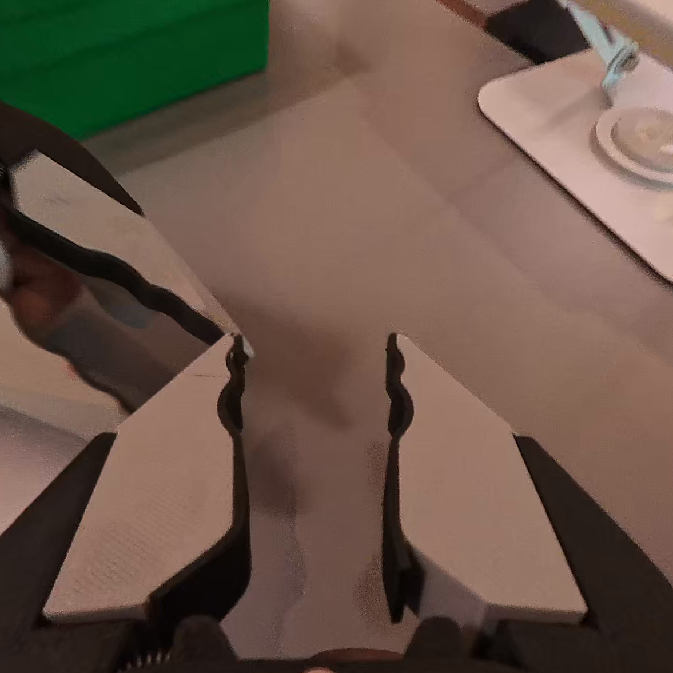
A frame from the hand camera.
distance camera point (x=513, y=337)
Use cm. 26.1 cm
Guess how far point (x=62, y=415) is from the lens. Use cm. 13.4 cm
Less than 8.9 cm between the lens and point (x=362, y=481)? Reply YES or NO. NO
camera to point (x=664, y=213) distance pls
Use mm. 317 mm
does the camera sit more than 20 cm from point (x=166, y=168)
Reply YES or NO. YES
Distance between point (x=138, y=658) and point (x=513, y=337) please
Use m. 0.243 m
